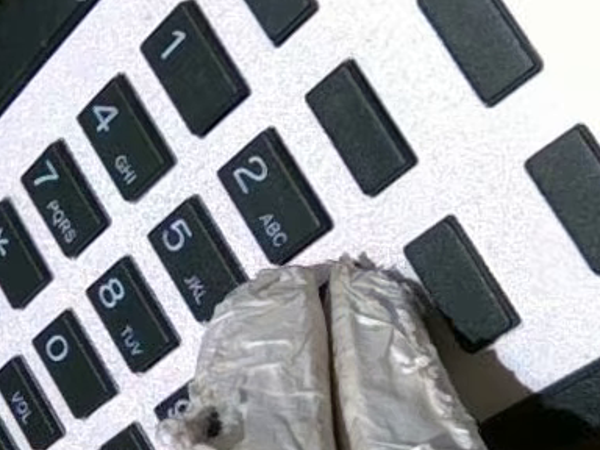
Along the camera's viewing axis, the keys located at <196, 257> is 5.3 in out.
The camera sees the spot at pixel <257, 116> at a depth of 5.0 in.
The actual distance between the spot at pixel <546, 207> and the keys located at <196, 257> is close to 1.8 in.
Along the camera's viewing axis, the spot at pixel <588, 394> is 4.4 in out.
